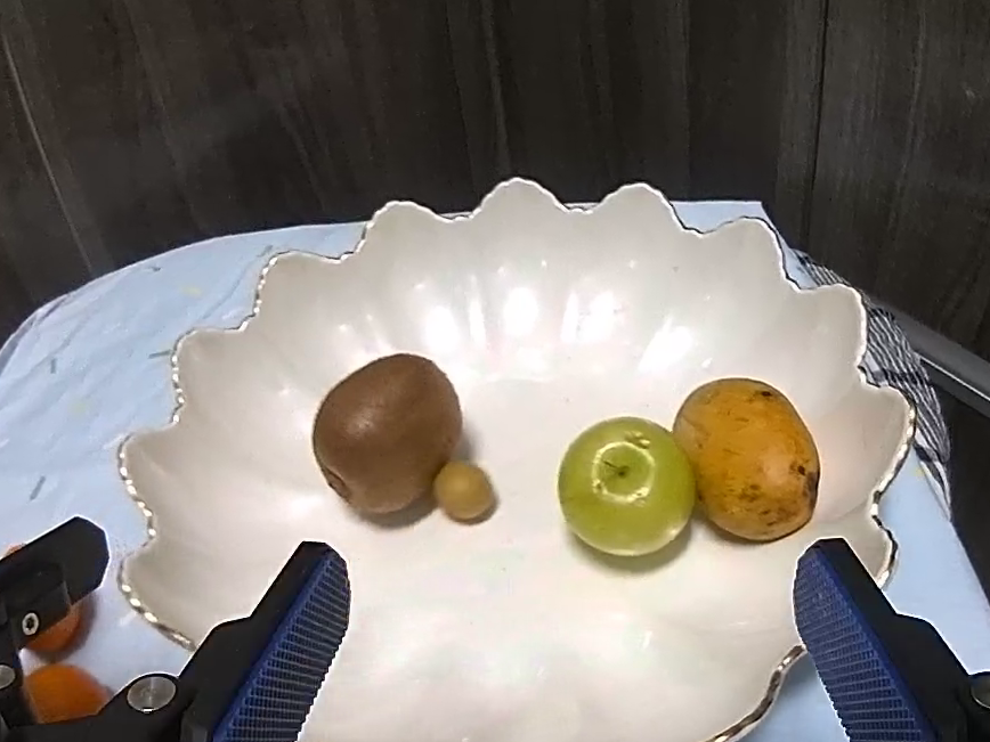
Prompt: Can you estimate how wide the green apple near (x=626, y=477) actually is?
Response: 4.6 centimetres

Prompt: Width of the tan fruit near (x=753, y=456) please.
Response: 4.3 centimetres

